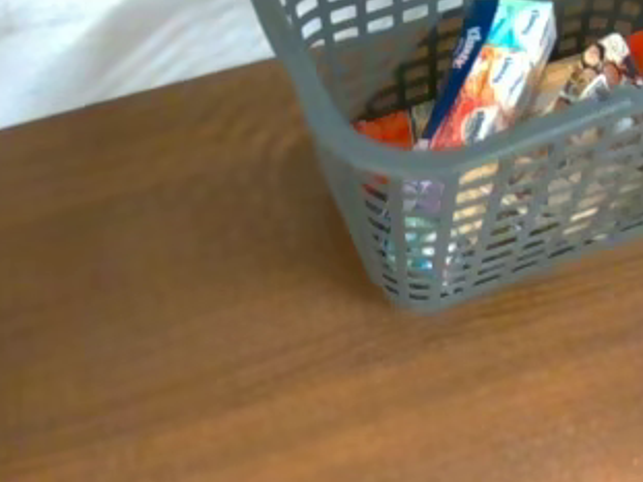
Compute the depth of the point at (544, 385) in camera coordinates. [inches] I'd estimate 23 in.
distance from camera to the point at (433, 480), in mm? The depth is 538 mm.
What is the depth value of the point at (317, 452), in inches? Close to 22 in.
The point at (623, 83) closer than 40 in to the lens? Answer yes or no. yes
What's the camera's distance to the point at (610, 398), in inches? Around 22 in.
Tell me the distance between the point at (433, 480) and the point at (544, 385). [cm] They're about 13 cm apart.
